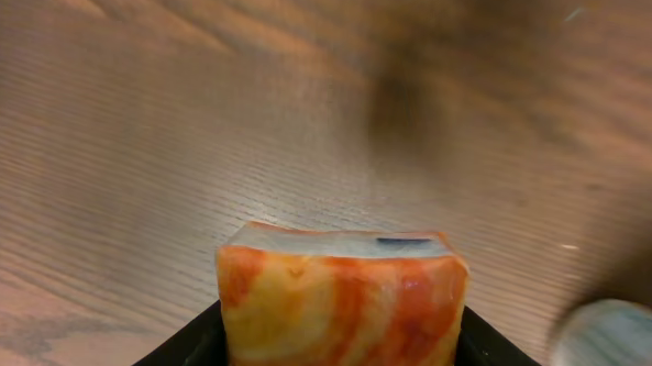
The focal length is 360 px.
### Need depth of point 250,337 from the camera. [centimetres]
7.2cm

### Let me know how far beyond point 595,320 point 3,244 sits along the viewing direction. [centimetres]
4.6cm

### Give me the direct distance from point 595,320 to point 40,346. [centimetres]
34.6cm

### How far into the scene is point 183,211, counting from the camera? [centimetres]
21.9cm

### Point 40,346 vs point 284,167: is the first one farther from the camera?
Yes

